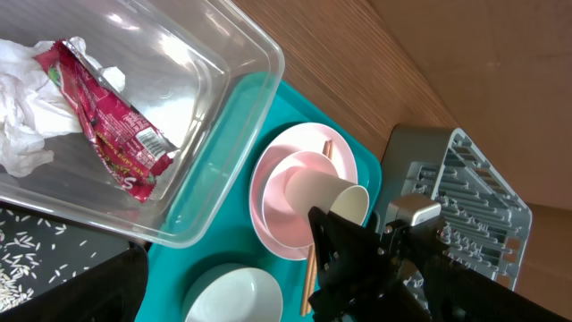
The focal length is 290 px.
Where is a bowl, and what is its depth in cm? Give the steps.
Pixel: (235, 293)
Opposite edges: (188, 292), (281, 292)
Apparent size = 281 - 188 = 93 px
True size ≈ 10.9 cm
Distance from the camera = focal length * true size / apparent size = 290 * 10.9 / 93 = 34.0 cm
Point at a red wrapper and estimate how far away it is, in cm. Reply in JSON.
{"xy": [128, 141], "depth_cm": 26.2}
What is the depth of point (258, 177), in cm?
35.6
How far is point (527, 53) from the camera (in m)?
0.414
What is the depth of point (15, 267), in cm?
24.0
